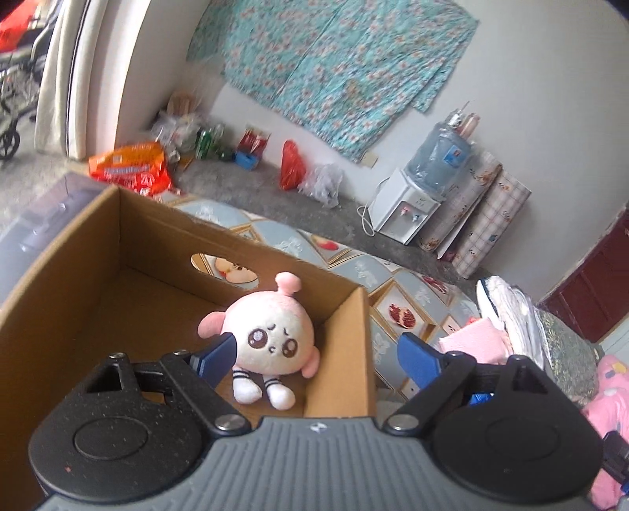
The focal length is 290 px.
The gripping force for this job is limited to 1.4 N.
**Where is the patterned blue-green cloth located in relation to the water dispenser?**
The patterned cloth hangs on the wall next to the water dispenser.

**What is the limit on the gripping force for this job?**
1.4 N

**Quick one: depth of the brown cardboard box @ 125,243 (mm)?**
293 mm.

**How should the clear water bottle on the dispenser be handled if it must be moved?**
Keep it upright and steady

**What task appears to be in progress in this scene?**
Placing or retrieving a soft toy

